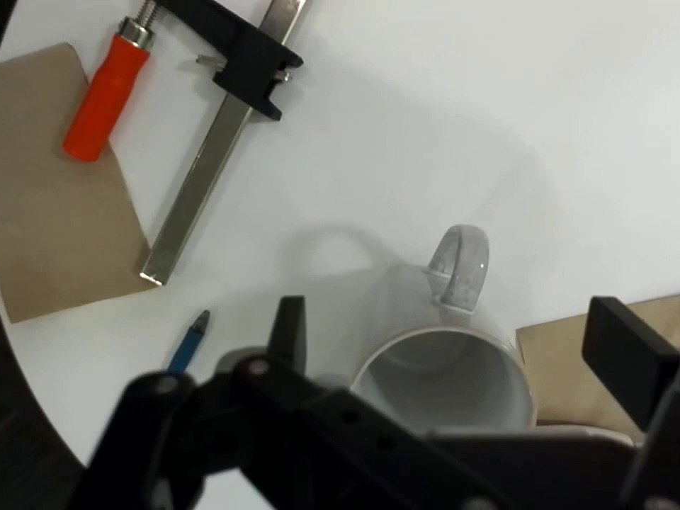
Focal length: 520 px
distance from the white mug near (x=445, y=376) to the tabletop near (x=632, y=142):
19 cm
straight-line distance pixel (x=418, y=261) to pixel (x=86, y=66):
25 cm
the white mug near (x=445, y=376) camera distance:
34 cm
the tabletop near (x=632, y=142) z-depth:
33 cm
